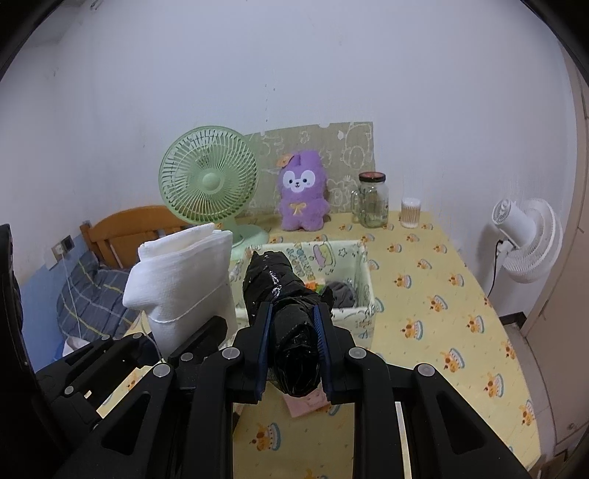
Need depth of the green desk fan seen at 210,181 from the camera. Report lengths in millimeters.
403
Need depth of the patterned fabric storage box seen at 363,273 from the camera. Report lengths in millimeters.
292
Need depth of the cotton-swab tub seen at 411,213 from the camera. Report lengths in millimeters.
535
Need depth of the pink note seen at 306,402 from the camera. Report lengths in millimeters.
227
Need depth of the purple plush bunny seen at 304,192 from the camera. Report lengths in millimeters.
579
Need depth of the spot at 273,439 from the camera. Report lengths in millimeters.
194
